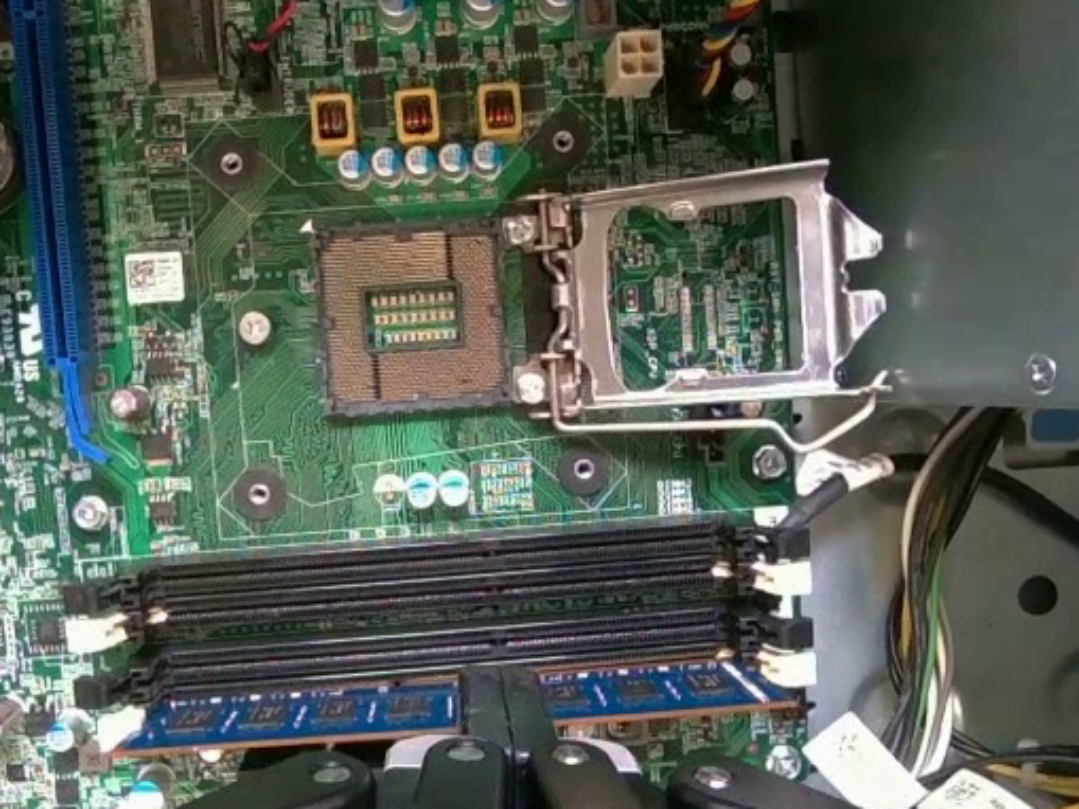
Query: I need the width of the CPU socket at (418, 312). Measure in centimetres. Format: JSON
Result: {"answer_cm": 4.1}
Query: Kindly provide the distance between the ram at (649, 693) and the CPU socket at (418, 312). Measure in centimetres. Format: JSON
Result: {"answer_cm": 9.7}
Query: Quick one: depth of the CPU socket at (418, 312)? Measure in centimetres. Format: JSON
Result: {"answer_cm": 19.1}
